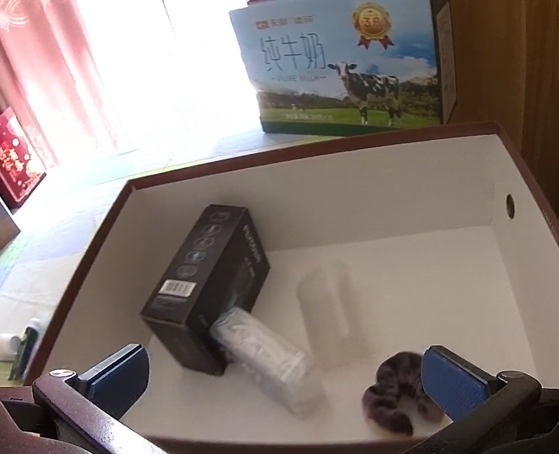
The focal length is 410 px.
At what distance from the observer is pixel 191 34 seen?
63.16 inches

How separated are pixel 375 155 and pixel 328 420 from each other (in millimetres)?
217

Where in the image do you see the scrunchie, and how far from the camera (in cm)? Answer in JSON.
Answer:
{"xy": [390, 398], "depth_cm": 25.1}

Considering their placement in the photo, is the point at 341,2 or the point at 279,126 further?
the point at 279,126

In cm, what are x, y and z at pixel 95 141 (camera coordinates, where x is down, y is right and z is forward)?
(-37.8, -80.0, 167.9)

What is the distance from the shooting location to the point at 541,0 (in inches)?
20.77

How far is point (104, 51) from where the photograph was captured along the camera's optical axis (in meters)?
1.424

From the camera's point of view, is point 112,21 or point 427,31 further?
point 112,21

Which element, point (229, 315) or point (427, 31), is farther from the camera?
point (427, 31)

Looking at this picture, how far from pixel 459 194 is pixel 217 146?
1.345ft

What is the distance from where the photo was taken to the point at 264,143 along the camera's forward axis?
2.041 feet

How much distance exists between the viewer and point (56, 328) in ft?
0.882

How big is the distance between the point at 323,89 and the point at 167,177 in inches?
10.40

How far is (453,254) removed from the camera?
369 millimetres

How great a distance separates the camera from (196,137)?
0.702 meters

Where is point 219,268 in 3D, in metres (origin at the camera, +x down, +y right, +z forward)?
(0.033, -0.048, 0.329)

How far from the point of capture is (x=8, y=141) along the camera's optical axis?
2.192 ft

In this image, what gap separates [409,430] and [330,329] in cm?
12.2
